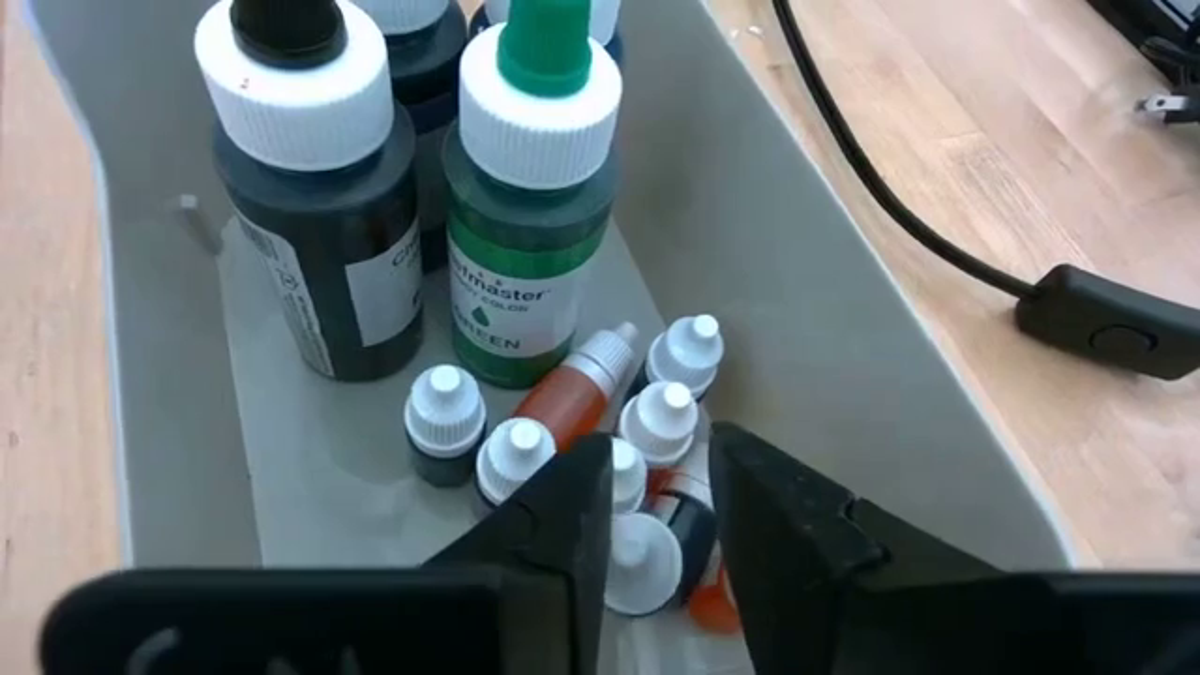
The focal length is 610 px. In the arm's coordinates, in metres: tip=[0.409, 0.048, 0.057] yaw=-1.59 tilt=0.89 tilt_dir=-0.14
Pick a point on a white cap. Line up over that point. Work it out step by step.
White cap: pixel (306, 115)
Spot straight below the gripper: (639, 483)
Gap right in the picture ≈ -0.063 m
Gap up in the picture ≈ 0.039 m
Picture right, in the arm's axes = (cos(yaw), sin(yaw)) = (cos(-1.59), sin(-1.59)) = (-0.019, -1.000)
Picture up, in the arm's axes = (-sin(yaw), cos(yaw)) = (1.000, -0.019)
Move = gap right × picture right + gap up × picture up = -0.063 × (-0.019, -1.000) + 0.039 × (1.000, -0.019) = (0.040, 0.062) m
New position = tip + move = (0.409, 0.048) + (0.040, 0.062) = (0.449, 0.110) m
Distance to move = √(0.040² + 0.062²) = 0.074 m
Lined up to begin with (within 0.02 m)? 0.074 ≥ 0.02, so no
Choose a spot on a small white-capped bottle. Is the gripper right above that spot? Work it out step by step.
Small white-capped bottle: pixel (518, 447)
Spot straight below the gripper: (639, 483)
Gap right in the picture ≈ -0.025 m
Gap up in the picture ≈ 0.006 m
Picture right, in the arm's axes = (cos(yaw), sin(yaw)) = (cos(-1.59), sin(-1.59)) = (-0.019, -1.000)
Picture up, in the arm's axes = (-sin(yaw), cos(yaw)) = (1.000, -0.019)
Move = gap right × picture right + gap up × picture up = -0.025 × (-0.019, -1.000) + 0.006 × (1.000, -0.019) = (0.006, 0.025) m
New position = tip + move = (0.409, 0.048) + (0.006, 0.025) = (0.415, 0.073) m
Distance to move = √(0.006² + 0.025²) = 0.026 m
Lined up (within 0.02 m)? 0.026 ≥ 0.02, so no
